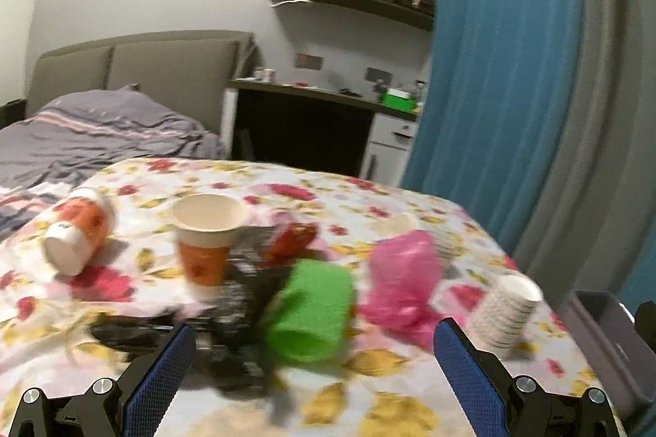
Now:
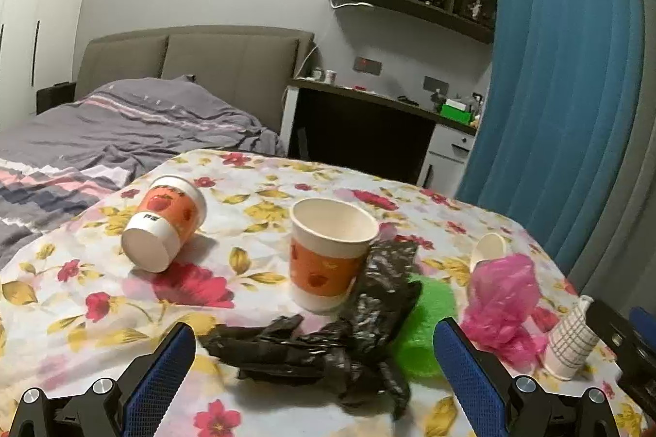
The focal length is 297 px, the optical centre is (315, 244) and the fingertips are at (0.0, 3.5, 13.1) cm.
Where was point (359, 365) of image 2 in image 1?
[222, 348]
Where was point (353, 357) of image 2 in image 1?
[219, 341]
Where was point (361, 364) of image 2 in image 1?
[226, 347]
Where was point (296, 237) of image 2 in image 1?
[177, 232]
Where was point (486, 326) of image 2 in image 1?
[382, 308]
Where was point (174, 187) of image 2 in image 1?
[85, 197]
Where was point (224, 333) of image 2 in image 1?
[105, 320]
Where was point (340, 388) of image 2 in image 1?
[206, 370]
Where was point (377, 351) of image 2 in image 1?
[243, 335]
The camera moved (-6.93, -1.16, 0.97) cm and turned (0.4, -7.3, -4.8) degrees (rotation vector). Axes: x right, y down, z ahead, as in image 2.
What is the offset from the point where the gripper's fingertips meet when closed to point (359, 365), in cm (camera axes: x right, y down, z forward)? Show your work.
Match in image 1: (222, 348)
Lens distortion: too large to triangulate
Estimated depth ≈ 17.3 cm
Right of the camera ≈ 2.7 cm
Down from the camera ≈ 7.6 cm
Offset = (right, down, depth) - fingertips = (2.7, 7.6, 17.3) - (0.0, 3.5, 13.1) = (2.7, 4.1, 4.2) cm
Is that point where the fingertips would close? no
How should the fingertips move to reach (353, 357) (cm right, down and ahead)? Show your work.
Match in image 1: (219, 341)
Lens distortion: too large to triangulate
Estimated depth ≈ 17.7 cm
Right of the camera ≈ 2.4 cm
Down from the camera ≈ 7.2 cm
Offset = (right, down, depth) - fingertips = (2.4, 7.2, 17.7) - (0.0, 3.5, 13.1) = (2.4, 3.7, 4.6) cm
Is that point where the fingertips would close? no
